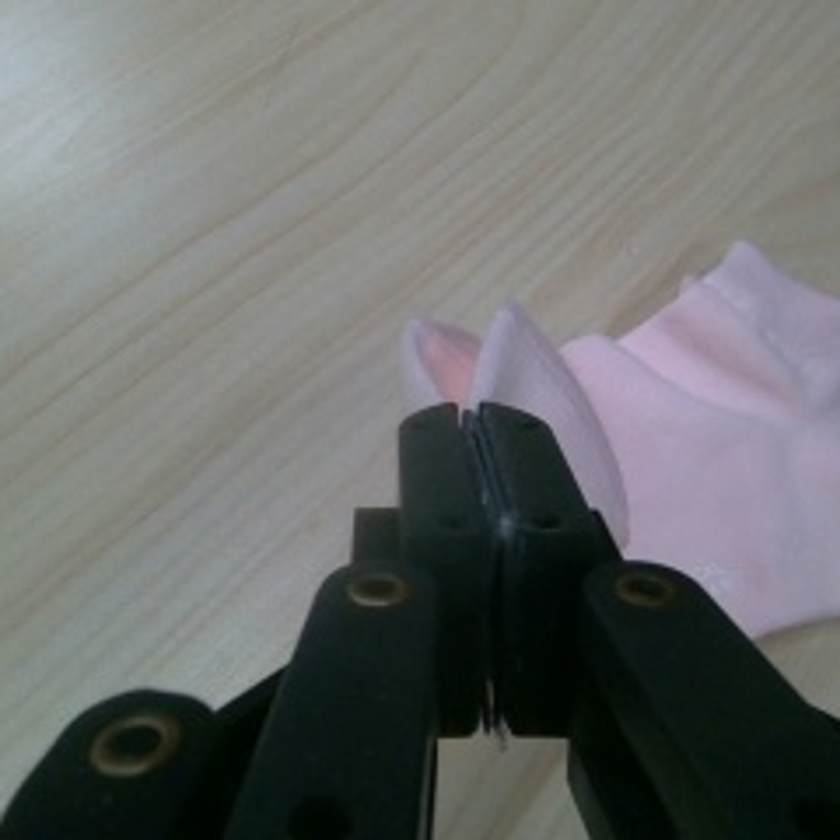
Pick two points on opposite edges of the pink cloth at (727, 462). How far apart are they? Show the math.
Physical span: about 8.8 cm
Edge pixels: (691, 280), (761, 630)
Span in the image = sqrt((761 - 691)^2 + (630 - 280)^2) = 357 px
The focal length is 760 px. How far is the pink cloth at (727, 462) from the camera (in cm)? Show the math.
Distance from the camera = focal length * physical span / span in the image = 760 * 8.8 / 357 = 18.7 cm
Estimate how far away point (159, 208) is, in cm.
21.5
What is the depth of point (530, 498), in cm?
8.6
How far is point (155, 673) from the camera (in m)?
0.162
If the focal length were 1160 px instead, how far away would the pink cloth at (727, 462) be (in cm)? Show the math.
Distance from the camera = focal length * physical span / span in the image = 1160 * 8.8 / 357 = 28.6 cm
